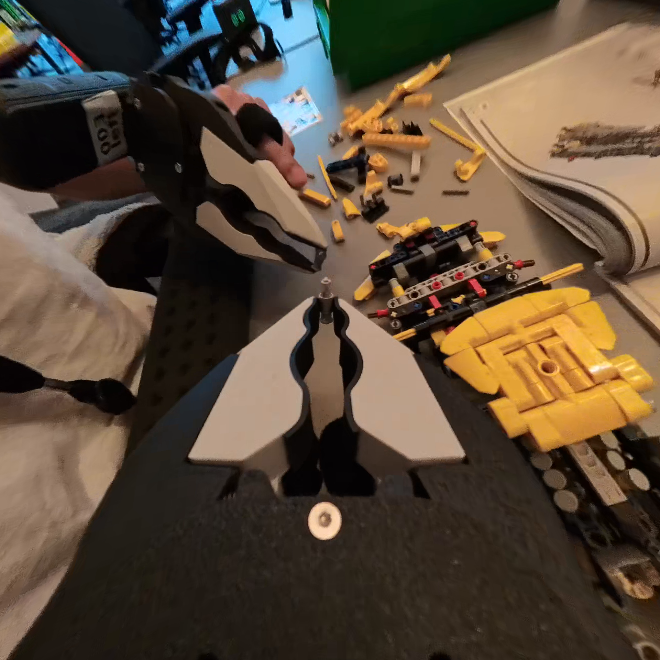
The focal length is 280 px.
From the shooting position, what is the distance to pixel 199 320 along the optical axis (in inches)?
9.84

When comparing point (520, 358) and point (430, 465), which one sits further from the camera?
point (520, 358)

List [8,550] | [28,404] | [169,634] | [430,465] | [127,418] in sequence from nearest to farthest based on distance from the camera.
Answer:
[169,634] → [430,465] → [8,550] → [28,404] → [127,418]

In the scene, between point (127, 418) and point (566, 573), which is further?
point (127, 418)

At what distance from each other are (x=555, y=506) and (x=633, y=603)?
0.167 ft

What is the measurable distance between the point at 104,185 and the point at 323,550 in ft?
1.286

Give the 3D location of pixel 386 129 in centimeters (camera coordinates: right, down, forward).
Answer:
(6.5, -23.0, 31.8)

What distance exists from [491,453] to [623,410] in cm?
8.1

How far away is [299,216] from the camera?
17.5 centimetres

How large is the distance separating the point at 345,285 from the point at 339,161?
0.527ft

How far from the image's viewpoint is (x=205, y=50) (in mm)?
657

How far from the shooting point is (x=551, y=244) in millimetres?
208

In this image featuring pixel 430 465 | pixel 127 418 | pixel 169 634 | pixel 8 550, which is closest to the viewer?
pixel 169 634

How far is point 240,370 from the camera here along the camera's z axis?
0.290 feet

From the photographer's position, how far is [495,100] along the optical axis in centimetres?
29.3

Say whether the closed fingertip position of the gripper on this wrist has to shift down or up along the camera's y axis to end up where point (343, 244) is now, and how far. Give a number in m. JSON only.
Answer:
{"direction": "up", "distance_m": 0.067}

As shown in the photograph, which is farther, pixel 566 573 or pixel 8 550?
pixel 8 550

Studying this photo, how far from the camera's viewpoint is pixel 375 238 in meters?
0.261

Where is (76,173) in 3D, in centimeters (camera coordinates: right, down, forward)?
(-15.6, -9.6, 17.0)

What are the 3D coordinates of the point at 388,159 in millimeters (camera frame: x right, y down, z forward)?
(65, -188, 305)

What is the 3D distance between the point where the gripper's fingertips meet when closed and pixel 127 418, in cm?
21.3

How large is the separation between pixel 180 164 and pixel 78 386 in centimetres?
17.5

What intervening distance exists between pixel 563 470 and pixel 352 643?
5.32 inches

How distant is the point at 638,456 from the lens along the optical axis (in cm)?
12.6

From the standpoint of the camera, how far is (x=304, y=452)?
76 millimetres

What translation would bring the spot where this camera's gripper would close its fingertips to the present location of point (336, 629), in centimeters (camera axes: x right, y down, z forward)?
(0.2, 5.7, -11.4)

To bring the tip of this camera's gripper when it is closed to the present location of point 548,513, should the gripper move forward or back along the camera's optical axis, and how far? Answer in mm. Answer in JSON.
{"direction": "back", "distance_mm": 98}
